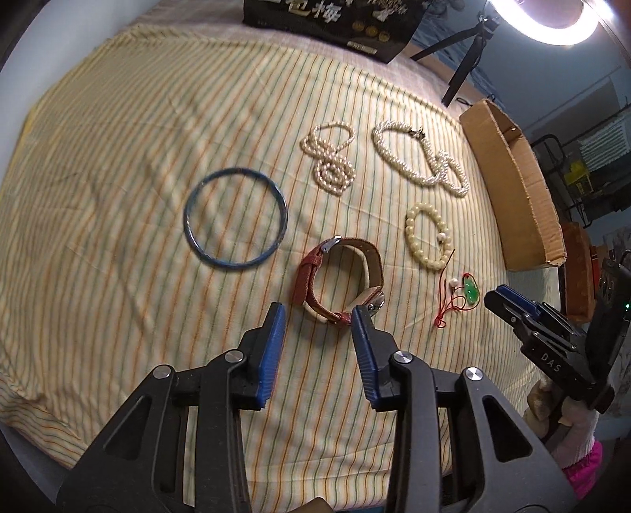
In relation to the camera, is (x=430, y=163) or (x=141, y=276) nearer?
(x=141, y=276)

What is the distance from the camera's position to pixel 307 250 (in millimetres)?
168

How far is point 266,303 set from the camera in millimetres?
150

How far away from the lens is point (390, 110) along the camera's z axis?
24.0cm

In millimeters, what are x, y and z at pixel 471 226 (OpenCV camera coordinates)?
(178, -26, 238)

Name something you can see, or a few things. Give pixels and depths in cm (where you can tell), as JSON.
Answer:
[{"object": "thin pearl strand", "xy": [329, 158]}, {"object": "cream bead bracelet", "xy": [428, 237]}, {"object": "brown leather watch", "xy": [339, 276], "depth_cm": 17.2}, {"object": "thick pearl necklace", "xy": [418, 158]}, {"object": "tripod", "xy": [465, 59]}, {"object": "striped yellow cloth", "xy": [118, 118]}]

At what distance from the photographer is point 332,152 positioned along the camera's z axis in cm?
19.1

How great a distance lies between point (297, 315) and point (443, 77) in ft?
1.716

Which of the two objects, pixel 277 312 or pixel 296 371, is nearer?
pixel 277 312

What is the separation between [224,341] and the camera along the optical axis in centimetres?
13.6

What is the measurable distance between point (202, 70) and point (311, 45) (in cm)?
15.3

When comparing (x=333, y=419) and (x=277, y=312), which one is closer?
(x=277, y=312)

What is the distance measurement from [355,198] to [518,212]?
0.727 ft

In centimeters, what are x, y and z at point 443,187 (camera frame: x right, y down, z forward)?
(14.1, -6.8, 23.8)

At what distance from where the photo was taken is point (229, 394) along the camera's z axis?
5.7cm

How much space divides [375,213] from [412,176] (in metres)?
0.064

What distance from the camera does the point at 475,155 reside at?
28.3 centimetres

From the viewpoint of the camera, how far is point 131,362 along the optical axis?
4.32 inches
